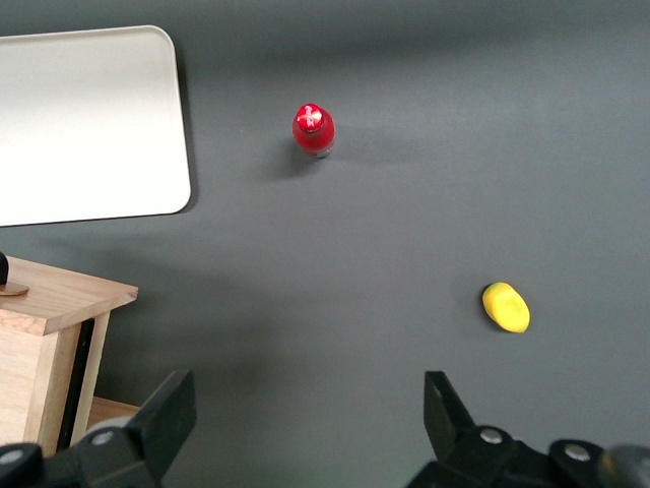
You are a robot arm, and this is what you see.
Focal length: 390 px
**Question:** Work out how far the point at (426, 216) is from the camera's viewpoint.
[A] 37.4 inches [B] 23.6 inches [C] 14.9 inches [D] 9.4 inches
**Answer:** B

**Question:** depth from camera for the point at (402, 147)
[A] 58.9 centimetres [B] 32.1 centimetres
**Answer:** A

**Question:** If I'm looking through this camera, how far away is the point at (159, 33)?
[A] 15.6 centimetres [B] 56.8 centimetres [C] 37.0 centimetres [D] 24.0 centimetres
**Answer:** B

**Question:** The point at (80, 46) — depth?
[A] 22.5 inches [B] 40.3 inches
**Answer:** A

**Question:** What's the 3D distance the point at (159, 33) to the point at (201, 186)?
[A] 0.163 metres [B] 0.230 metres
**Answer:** B

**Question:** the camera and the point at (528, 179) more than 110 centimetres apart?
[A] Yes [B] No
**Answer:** B

